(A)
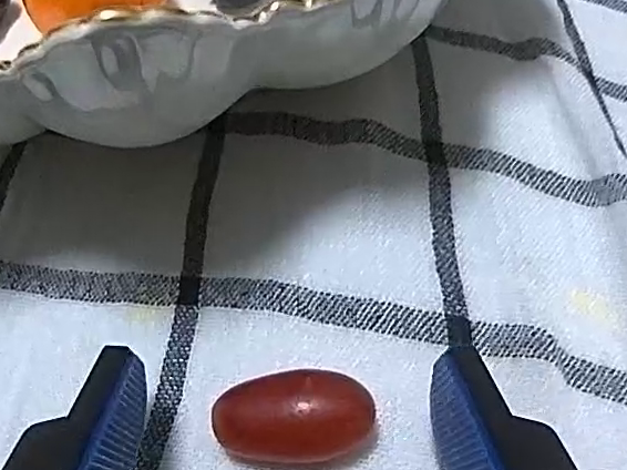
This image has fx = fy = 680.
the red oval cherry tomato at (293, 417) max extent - 31 mm
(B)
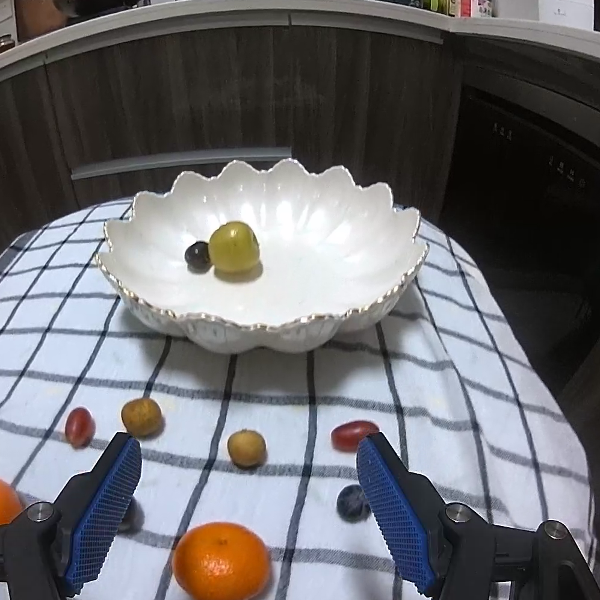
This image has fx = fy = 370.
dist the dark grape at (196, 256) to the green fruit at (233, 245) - 46 mm
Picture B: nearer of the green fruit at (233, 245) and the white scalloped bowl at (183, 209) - The green fruit
